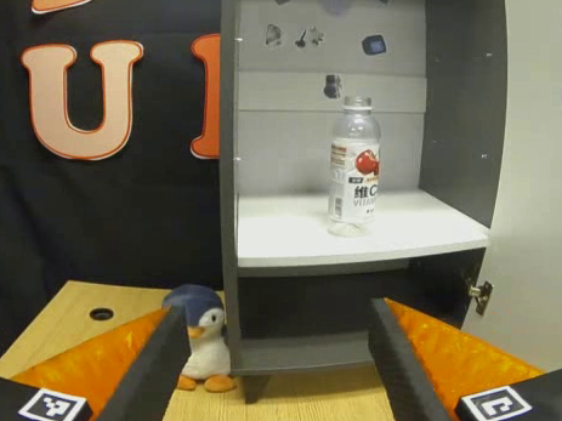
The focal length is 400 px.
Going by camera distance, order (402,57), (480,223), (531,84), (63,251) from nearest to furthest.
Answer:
(531,84) → (480,223) → (402,57) → (63,251)

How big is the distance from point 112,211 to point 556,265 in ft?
2.89

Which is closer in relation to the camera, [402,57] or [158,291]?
[402,57]

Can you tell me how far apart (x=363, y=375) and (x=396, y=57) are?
2.204ft

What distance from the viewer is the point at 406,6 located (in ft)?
2.01

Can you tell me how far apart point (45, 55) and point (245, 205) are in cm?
63.5

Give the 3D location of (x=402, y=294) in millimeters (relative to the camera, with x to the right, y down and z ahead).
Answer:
(222, 184, 685)

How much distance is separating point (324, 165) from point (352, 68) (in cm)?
20.9

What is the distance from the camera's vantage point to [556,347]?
0.34 meters

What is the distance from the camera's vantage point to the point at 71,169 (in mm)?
827

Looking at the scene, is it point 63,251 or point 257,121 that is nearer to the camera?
point 257,121

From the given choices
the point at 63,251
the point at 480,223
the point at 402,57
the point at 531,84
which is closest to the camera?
the point at 531,84

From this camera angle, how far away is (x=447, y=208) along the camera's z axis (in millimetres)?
611

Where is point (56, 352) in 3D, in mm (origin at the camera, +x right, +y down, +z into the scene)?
(-437, 351, 642)

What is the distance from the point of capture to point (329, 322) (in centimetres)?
62.0

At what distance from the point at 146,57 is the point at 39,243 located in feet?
2.13

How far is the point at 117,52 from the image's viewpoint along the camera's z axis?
2.413 feet

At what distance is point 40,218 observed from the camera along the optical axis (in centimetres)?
87.8

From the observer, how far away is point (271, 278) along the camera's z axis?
0.76m

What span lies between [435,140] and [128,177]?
2.173ft

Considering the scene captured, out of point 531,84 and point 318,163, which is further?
point 318,163

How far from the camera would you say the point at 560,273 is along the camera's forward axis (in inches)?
13.62

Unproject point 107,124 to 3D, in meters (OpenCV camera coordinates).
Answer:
(-0.393, -0.206, 0.792)
